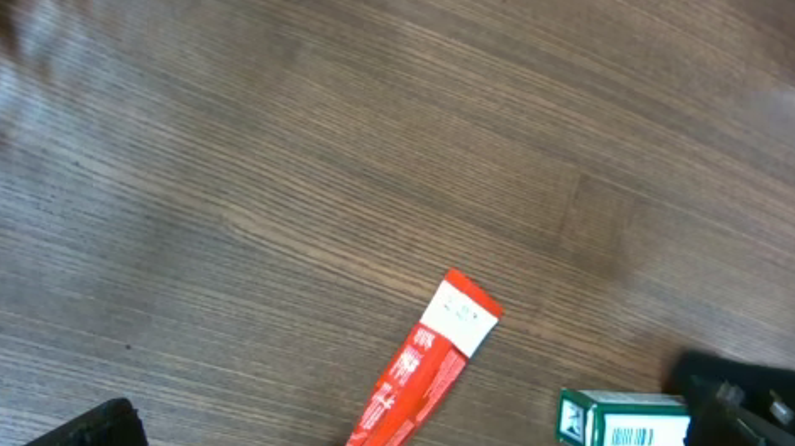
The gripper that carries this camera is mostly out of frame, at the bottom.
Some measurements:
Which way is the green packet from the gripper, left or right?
right
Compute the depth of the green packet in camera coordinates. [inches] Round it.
10
